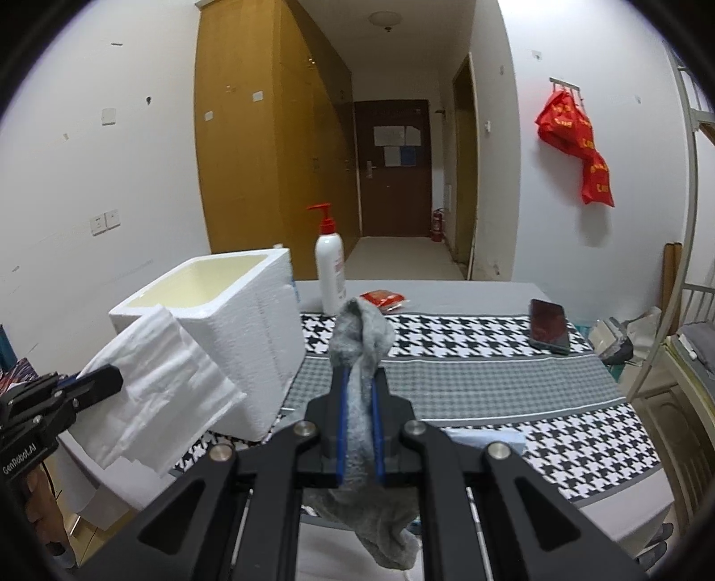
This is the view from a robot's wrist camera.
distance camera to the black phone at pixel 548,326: 399 mm.
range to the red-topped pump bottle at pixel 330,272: 468 mm.
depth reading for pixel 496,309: 487 mm.
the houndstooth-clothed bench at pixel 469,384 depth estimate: 326 mm.
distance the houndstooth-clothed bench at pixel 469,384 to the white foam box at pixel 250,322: 274 mm.
